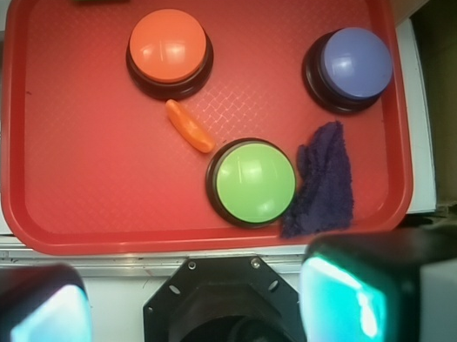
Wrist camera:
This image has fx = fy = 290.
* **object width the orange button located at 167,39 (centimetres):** 7
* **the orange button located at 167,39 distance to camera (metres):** 0.25
